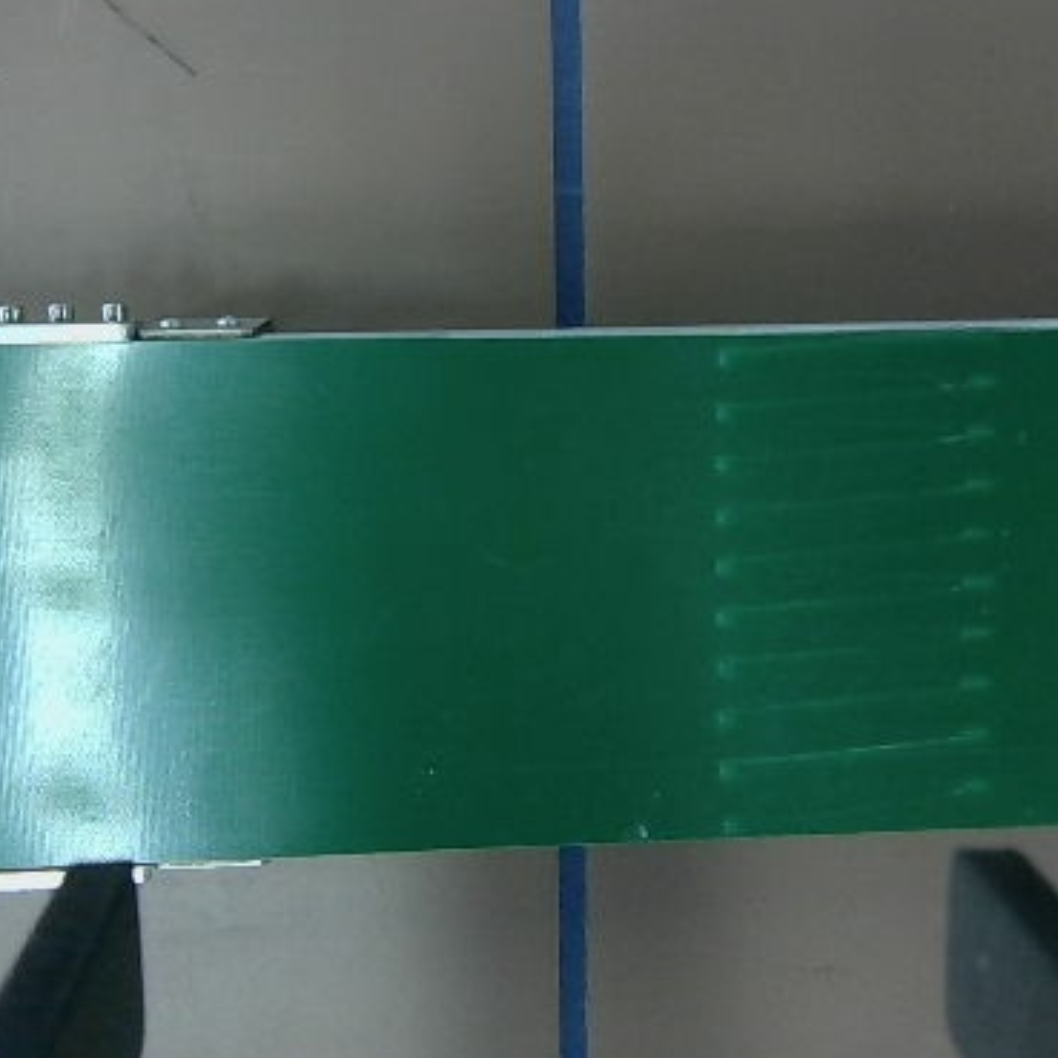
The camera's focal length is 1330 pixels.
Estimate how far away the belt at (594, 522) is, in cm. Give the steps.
Actual span ~ 14.6 cm
Edges: (593, 336), (597, 841)
Span in the image = sqrt((597 - 593)**2 + (841 - 336)**2) = 505 px
Depth = focal length * actual span / span in the image = 1330 * 14.6 / 505 = 38.5 cm
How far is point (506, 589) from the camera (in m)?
0.380
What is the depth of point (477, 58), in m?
0.435
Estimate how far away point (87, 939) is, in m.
0.127
